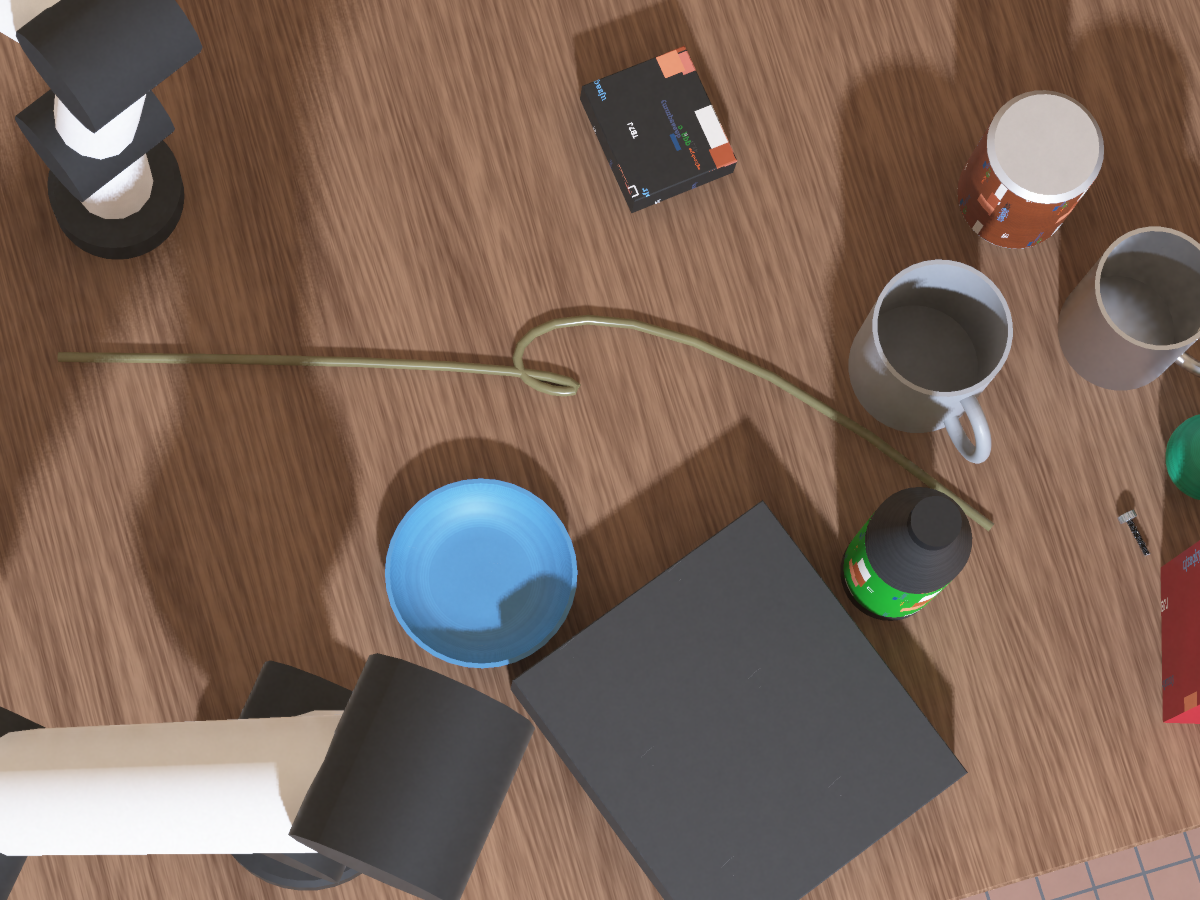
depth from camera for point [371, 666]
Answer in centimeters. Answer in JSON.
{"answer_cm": 149}

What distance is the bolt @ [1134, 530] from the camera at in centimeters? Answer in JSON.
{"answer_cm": 191}

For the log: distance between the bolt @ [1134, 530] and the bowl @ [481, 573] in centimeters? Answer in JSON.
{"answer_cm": 42}

